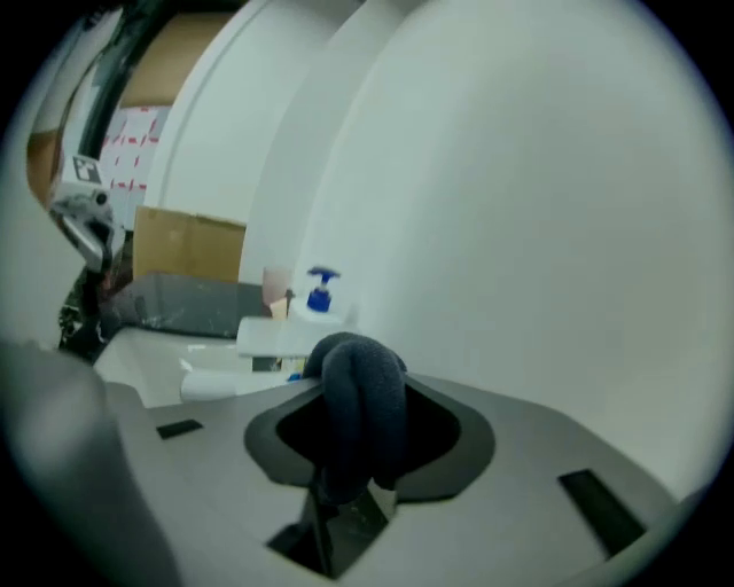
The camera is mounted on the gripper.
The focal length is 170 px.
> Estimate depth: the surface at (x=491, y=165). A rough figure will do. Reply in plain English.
Roughly 115 mm.
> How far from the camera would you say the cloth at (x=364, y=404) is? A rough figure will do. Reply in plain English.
Close to 71 mm.
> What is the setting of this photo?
It is an indoor space beside a plain white wall, with a cardboard box, a pump bottle and other items in the background.
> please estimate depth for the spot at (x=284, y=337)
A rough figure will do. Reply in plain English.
Looks like 115 mm.
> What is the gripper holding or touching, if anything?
A dark blue-grey cloth-like item
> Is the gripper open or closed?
Closed around a soft dark item
